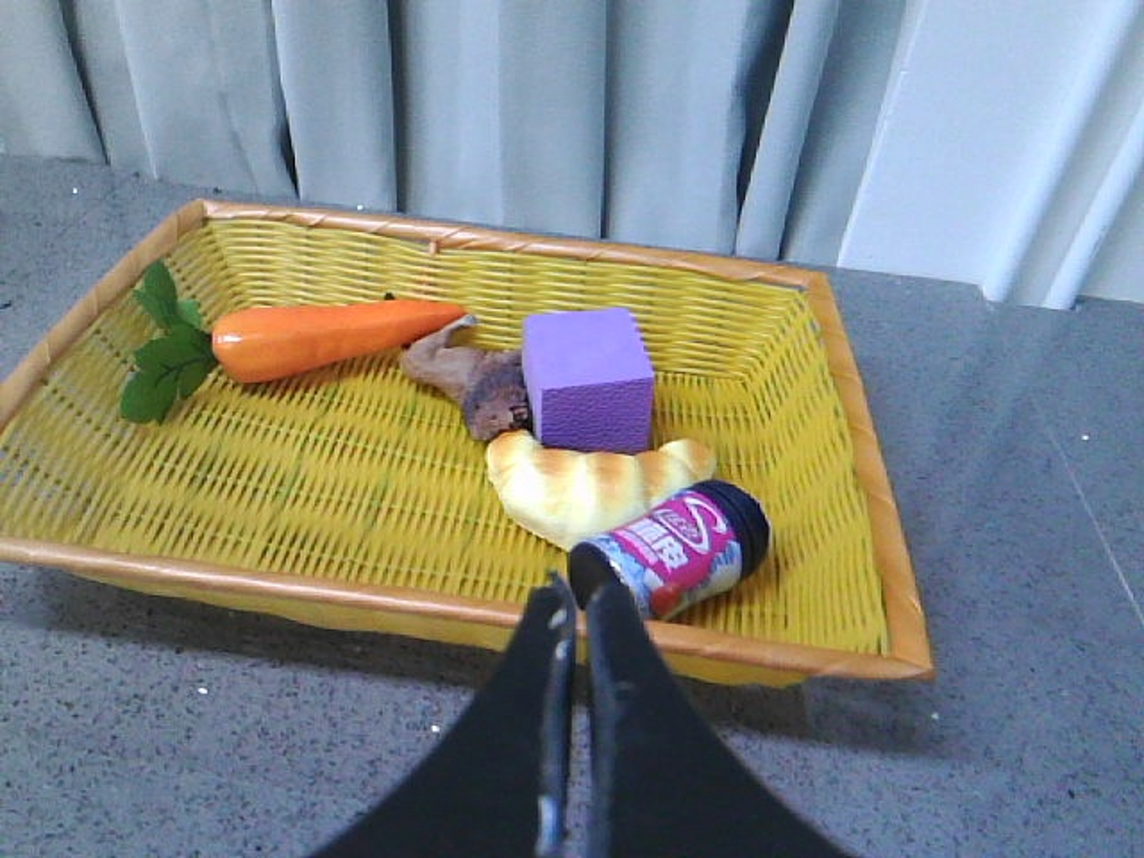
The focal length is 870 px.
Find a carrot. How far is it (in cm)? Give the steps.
Pixel: (260, 344)
Edges: (211, 347), (429, 334)
Size in pixels = sqrt((429 - 211)**2 + (347 - 334)**2) = 218 px
Physical size ~ 11.8 cm
Depth = focal length * physical size / size in pixels = 870 * 11.8 / 218 = 47.1 cm
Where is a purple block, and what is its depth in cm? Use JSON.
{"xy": [590, 379], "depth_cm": 43.7}
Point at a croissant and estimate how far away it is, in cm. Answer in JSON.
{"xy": [565, 496], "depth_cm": 40.8}
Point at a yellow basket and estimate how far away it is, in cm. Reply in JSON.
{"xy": [324, 499], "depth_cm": 43.8}
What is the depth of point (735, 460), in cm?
48.4
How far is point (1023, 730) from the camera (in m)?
0.382
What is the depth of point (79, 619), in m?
0.380
